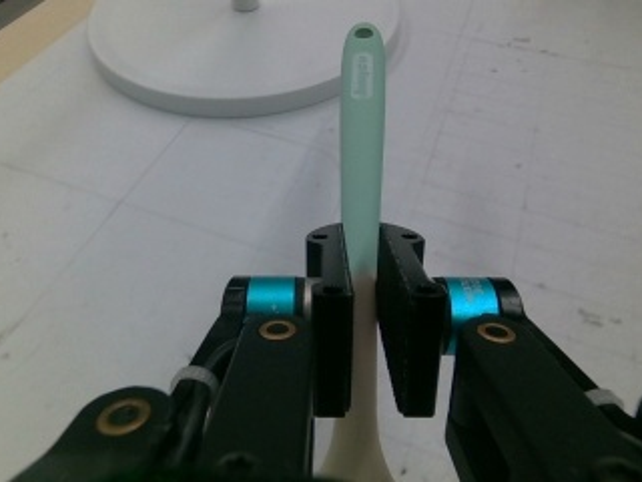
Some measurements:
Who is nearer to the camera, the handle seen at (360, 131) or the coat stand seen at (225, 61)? The nearer one is the handle.
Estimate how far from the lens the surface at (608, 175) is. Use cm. Around 21.4 centimeters.
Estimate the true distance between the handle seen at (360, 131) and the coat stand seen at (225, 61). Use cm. Approximately 17.7 centimeters.
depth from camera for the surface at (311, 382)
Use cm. Looks like 6.3 centimeters.
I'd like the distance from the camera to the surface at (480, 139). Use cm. The camera is 22.9 centimeters from the surface at (480, 139).
